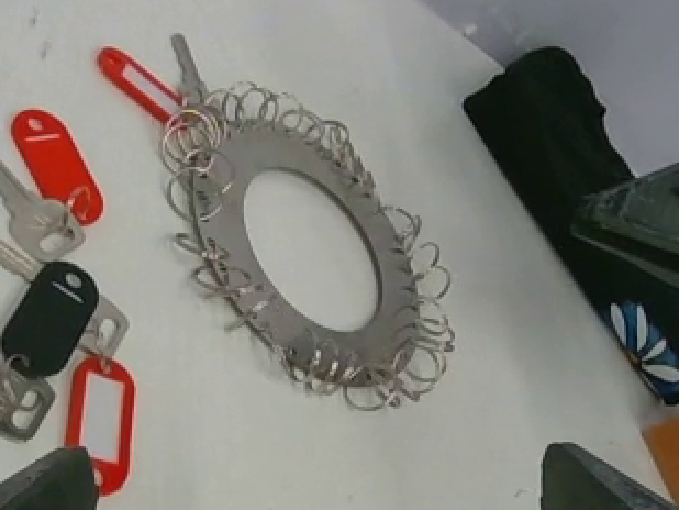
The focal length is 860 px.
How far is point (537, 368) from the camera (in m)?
0.501
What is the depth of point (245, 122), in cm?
40.6
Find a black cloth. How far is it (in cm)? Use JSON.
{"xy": [537, 117], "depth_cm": 59.9}
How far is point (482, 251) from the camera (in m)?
0.520
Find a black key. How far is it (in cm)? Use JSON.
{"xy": [47, 322], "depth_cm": 27.5}
